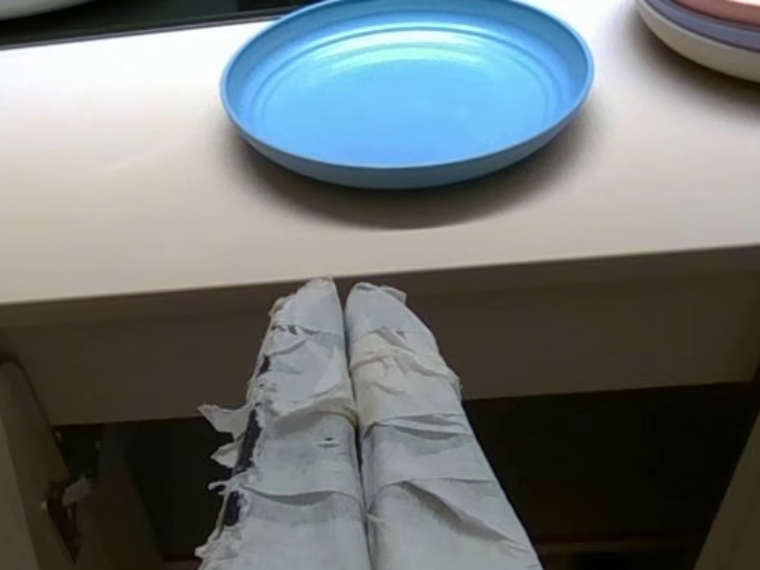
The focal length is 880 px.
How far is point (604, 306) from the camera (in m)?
0.412
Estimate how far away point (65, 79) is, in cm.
56.6
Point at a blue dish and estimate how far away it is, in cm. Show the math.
Location: (403, 88)
Edges: (221, 88), (589, 88)
Apparent size = 589 − 221 = 368 px
True size ≈ 19.6 cm
Depth = focal length × true size ÷ apparent size = 880 × 19.6 ÷ 368 = 46.9 cm
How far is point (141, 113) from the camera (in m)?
0.524
